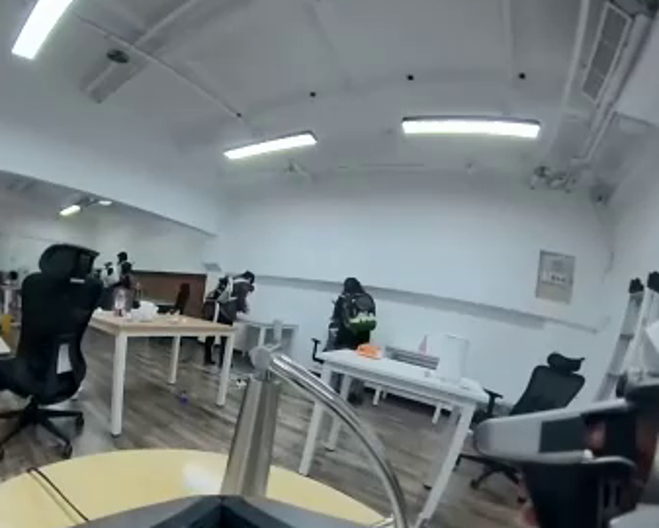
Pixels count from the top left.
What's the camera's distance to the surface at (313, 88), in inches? 133.8 inches
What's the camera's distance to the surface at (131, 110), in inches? 138.6 inches
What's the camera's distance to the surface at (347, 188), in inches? 186.5 inches
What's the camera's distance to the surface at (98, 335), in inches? 152.9 inches
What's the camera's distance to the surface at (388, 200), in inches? 176.5 inches
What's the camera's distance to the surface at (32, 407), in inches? 37.5 inches
